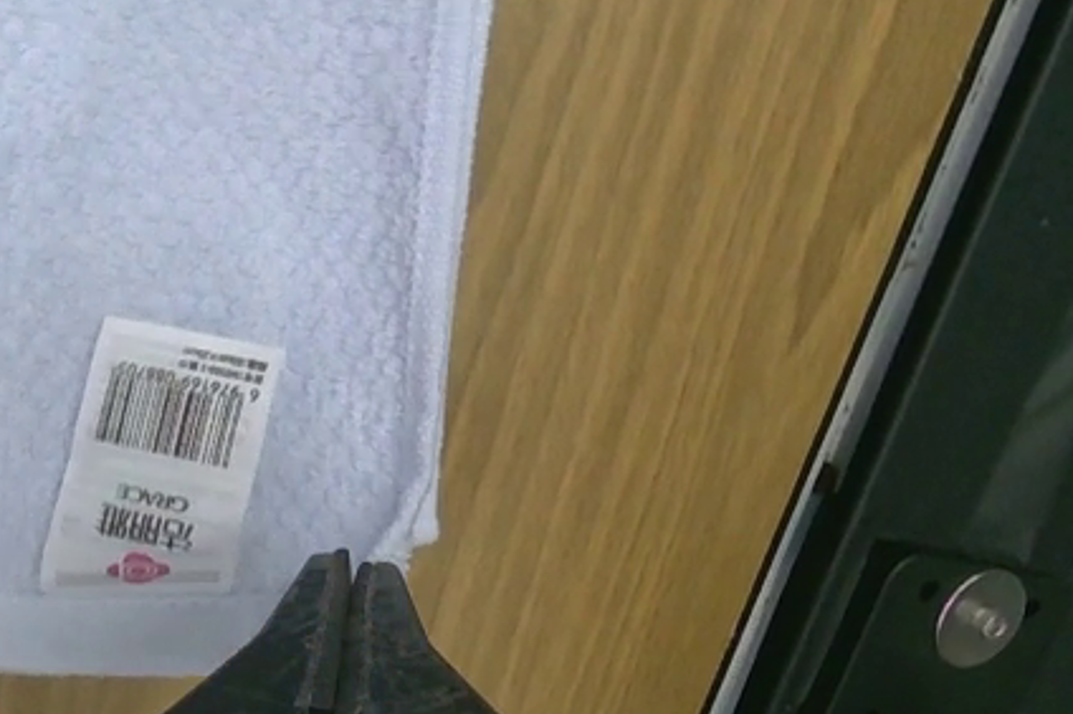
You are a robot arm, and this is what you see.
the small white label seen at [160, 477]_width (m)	0.03
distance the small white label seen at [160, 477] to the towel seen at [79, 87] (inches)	3
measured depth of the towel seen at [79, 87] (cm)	17
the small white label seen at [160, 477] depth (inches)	7
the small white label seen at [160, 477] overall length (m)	0.05
